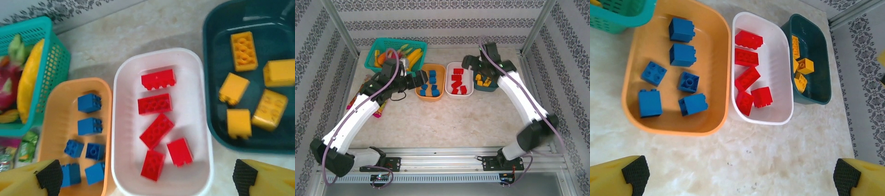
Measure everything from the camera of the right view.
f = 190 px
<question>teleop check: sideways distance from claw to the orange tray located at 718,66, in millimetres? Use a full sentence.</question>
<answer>The TCP must translate sideways to align with the orange tray located at 718,66, by 46 mm left.</answer>
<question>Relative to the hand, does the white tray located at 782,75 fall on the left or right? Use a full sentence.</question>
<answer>Relative to my fingers, the white tray located at 782,75 is on my right.</answer>
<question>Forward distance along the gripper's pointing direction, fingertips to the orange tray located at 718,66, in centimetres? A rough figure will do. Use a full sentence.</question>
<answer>The fingertips would draw level with the orange tray located at 718,66 after a forward move of 31 cm.</answer>
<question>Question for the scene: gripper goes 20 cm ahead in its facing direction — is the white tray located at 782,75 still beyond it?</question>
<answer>yes</answer>
